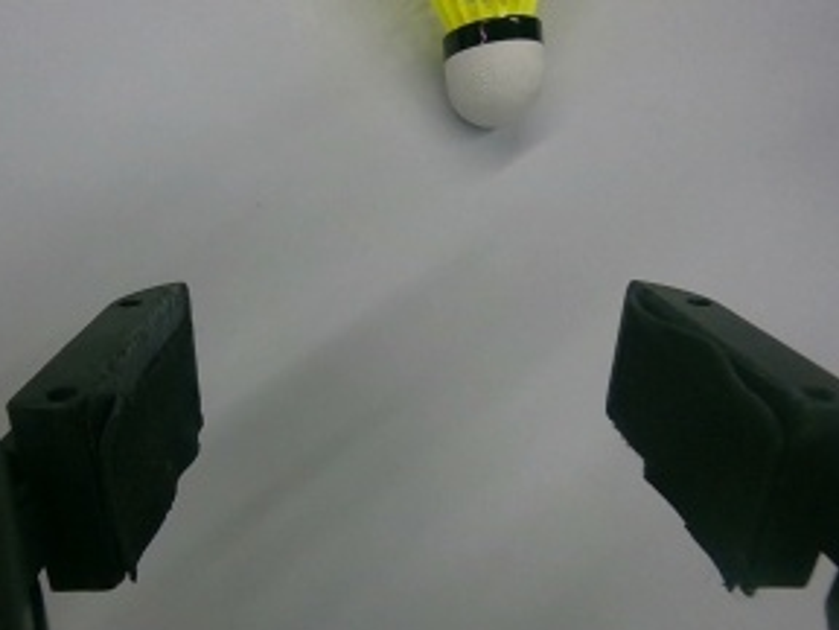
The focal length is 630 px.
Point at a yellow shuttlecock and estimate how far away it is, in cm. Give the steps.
Position in the image: (490, 42)
Edges: (446, 67), (544, 50)
Apparent span = √((544 − 446)² + (67 − 50)²) = 99 px
True span ≈ 2.5 cm
Depth = focal length × true span ÷ apparent span = 630 × 2.5 ÷ 99 = 15.9 cm
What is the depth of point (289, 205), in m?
0.17
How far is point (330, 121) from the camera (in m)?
0.18
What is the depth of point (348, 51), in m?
0.18
